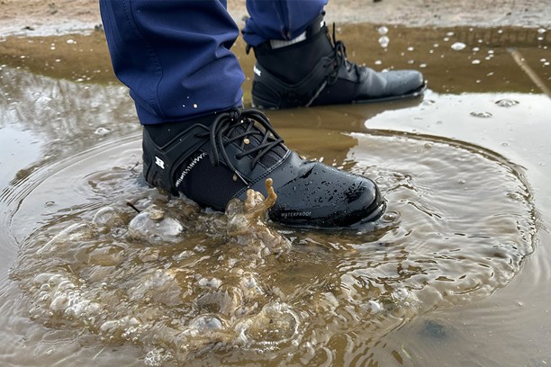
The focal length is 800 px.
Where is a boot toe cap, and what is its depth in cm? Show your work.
Pixel: (327, 200)
Edges: (276, 201), (380, 197)
Size in the image = √((380 - 276)² + (201 - 197)²) = 104 px
True size ≈ 11.3 cm
Depth = focal length × true size / size in the image = 800 × 11.3 / 104 = 86.9 cm
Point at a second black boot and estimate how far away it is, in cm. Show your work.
Pixel: (322, 75)
Edges: (254, 67), (425, 84)
Size in the image = √((425 - 254)² + (84 - 67)²) = 172 px
True size ≈ 27.1 cm
Depth = focal length × true size / size in the image = 800 × 27.1 / 172 = 126.0 cm
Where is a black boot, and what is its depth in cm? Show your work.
Pixel: (248, 165)
Edges: (143, 138), (384, 208)
Size in the image = √((384 - 143)² + (208 - 138)²) = 251 px
True size ≈ 28.2 cm
Depth = focal length × true size / size in the image = 800 × 28.2 / 251 = 89.9 cm
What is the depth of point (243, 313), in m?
0.729
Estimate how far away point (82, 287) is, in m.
0.772
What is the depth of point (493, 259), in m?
0.783
